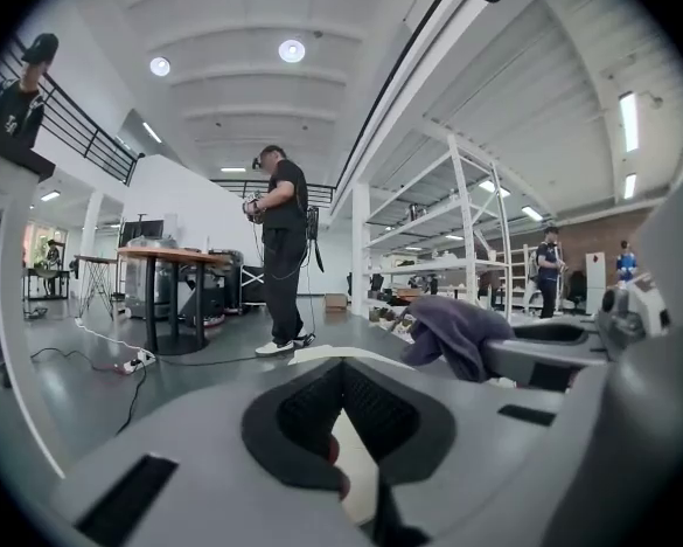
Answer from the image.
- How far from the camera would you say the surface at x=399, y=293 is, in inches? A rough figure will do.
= 88
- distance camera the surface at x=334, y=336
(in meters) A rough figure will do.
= 1.81
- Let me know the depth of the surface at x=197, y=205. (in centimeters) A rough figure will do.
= 300
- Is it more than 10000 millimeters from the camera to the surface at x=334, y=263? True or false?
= false
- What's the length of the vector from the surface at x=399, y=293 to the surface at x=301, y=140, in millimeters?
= 6532
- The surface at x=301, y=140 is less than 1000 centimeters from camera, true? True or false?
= true
